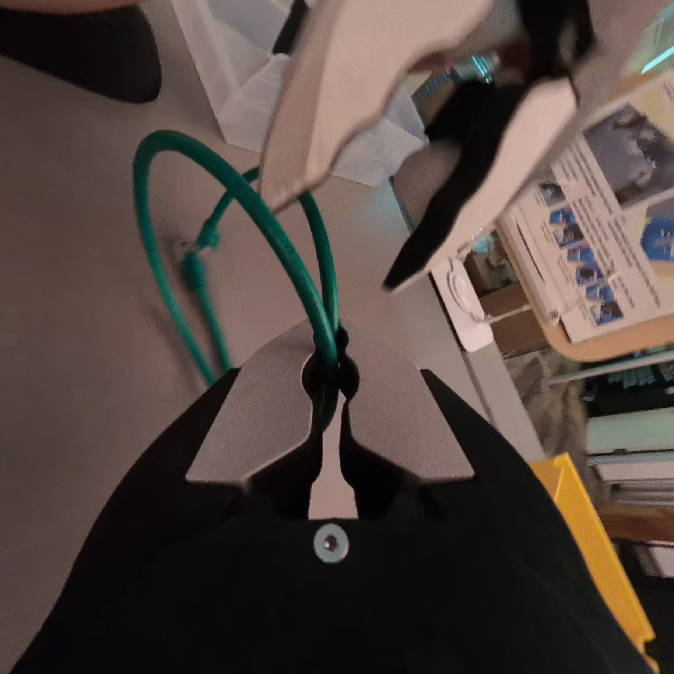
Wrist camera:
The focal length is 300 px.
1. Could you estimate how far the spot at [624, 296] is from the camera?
approximately 0.386 m
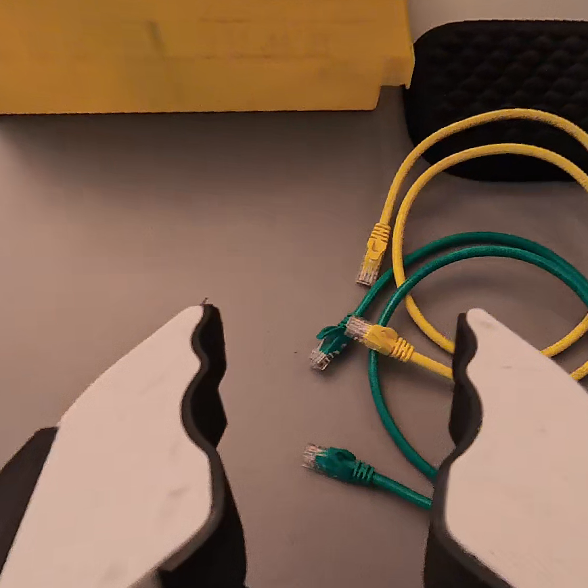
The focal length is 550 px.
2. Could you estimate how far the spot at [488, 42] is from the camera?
approximately 0.388 m
